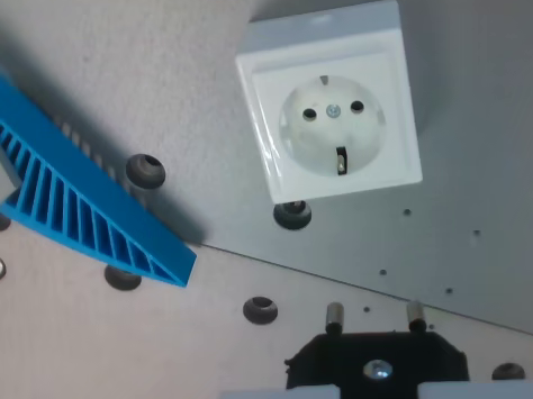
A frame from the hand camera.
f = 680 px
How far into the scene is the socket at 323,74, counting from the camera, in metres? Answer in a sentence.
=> The depth of the socket at 323,74 is 0.243 m.
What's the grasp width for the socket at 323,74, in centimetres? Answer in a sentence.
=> The width of the socket at 323,74 is 5.9 cm.
